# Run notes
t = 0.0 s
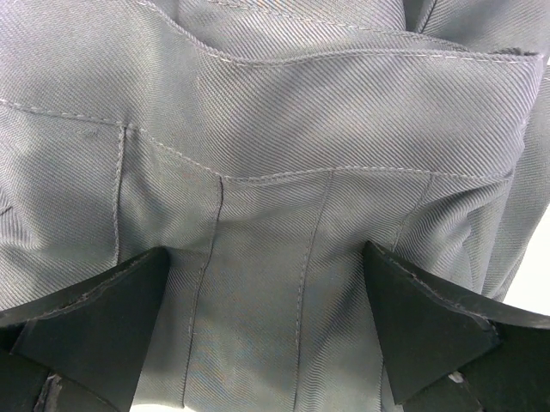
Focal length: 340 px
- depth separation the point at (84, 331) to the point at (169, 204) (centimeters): 5.4
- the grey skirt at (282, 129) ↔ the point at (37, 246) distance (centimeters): 10.2
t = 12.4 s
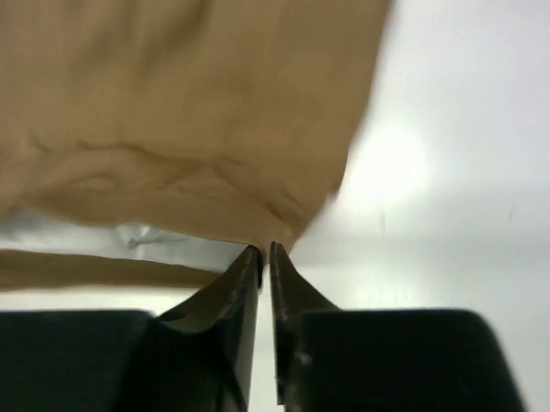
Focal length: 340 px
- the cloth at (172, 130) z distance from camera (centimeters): 26.4
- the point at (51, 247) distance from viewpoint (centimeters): 27.9
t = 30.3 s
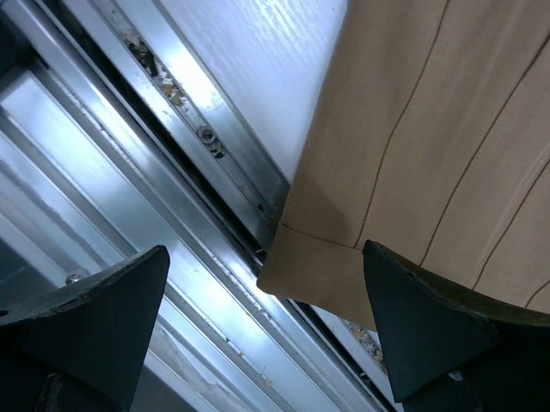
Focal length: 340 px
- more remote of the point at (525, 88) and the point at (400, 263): point at (525, 88)
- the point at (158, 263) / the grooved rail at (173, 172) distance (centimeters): 4.9
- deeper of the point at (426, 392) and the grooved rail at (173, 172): grooved rail at (173, 172)
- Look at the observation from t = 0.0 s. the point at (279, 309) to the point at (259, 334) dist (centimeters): 1.5
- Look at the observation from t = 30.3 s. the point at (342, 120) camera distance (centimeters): 16.1
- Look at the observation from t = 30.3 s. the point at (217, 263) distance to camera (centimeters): 18.2
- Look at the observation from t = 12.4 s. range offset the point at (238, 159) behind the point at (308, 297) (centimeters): 16.9
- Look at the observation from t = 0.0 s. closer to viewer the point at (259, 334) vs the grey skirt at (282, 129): grey skirt at (282, 129)
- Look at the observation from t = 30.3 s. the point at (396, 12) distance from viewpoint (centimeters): 14.7
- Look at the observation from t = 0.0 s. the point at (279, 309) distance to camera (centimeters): 15.2
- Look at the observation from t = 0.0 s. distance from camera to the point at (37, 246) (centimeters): 12.6
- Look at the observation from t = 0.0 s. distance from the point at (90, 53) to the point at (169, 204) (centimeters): 6.1
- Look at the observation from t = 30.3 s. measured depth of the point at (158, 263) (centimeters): 13.7
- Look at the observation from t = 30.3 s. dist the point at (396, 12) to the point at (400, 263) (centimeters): 10.9
